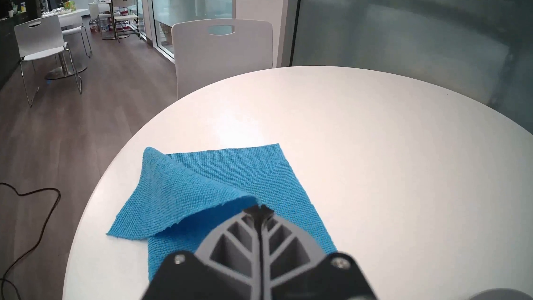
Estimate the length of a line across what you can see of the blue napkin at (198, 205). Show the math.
True size ≈ 18.3 cm
Edge pixels: (115, 218), (304, 190)
Size in pixels = √((304 − 115)² + (218 − 190)²) = 191 px
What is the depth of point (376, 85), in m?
0.530
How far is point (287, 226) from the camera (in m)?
0.099
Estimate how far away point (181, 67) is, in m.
0.871
